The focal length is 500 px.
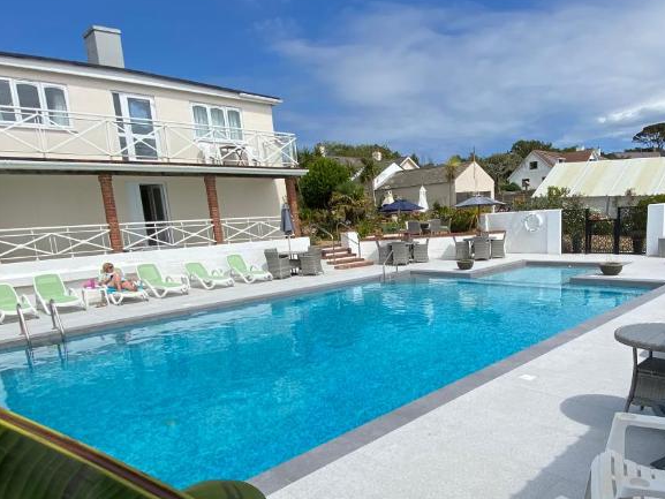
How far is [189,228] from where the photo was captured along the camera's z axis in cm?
2193

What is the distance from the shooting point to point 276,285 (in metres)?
17.6

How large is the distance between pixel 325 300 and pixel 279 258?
381cm

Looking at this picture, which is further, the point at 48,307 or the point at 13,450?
the point at 48,307

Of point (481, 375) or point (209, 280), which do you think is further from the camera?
point (209, 280)

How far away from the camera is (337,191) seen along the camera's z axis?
104ft

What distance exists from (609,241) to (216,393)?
56.6 ft

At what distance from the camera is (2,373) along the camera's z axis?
10816mm

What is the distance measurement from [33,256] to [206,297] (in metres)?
7.15

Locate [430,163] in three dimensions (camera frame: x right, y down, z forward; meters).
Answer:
(13.40, -11.21, 65.98)

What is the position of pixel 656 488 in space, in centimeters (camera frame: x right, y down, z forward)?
(191, 140, 255)

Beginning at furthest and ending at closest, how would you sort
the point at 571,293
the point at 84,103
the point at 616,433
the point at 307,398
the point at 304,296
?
the point at 84,103, the point at 304,296, the point at 571,293, the point at 307,398, the point at 616,433

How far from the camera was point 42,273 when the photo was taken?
16.0m

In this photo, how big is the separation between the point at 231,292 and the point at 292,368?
7.38 metres

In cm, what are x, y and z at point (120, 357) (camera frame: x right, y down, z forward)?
(-430, 234, 1126)

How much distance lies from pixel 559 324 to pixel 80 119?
16913 mm

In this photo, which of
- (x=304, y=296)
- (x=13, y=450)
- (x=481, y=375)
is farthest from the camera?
(x=304, y=296)

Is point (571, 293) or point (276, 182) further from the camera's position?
point (276, 182)

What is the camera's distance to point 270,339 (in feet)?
39.5

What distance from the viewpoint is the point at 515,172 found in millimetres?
60183

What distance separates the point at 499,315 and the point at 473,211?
1756cm

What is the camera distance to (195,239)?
71.7ft

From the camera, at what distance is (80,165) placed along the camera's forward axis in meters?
17.7
